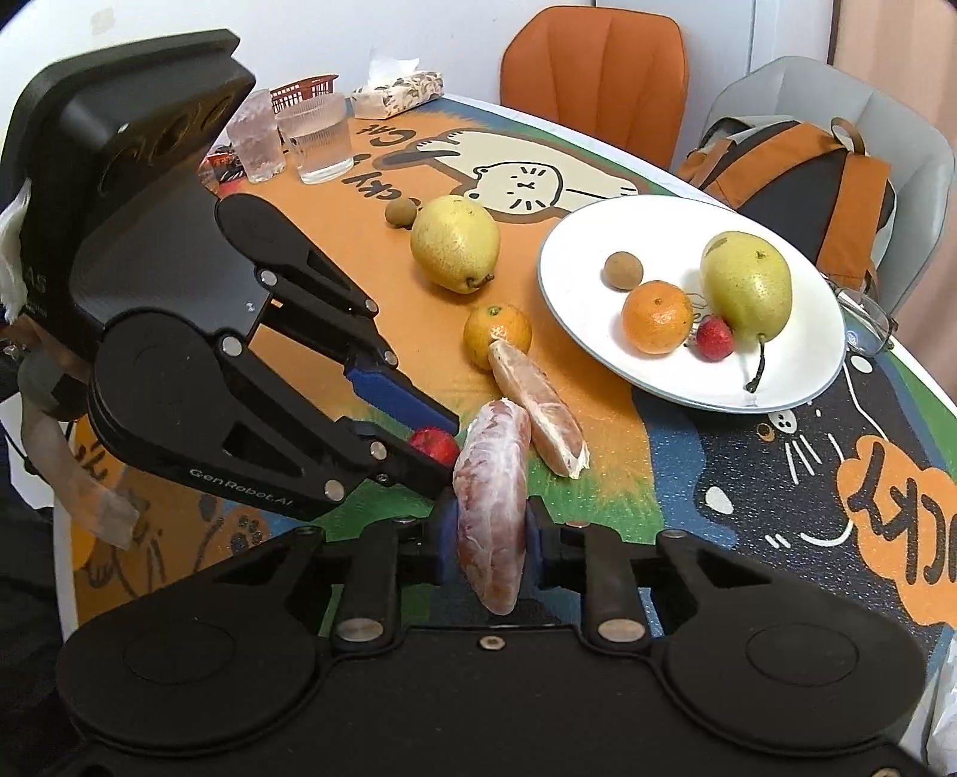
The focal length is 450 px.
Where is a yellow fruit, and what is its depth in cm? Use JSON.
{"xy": [490, 322], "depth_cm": 24.6}
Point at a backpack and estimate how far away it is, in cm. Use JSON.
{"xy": [785, 174], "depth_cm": 47.5}
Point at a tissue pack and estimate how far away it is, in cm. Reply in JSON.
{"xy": [417, 87], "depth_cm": 61.8}
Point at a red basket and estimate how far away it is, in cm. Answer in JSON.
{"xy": [287, 95], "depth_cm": 59.2}
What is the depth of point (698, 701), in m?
0.039
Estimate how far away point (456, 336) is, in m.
0.289
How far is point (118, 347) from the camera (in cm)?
8.9
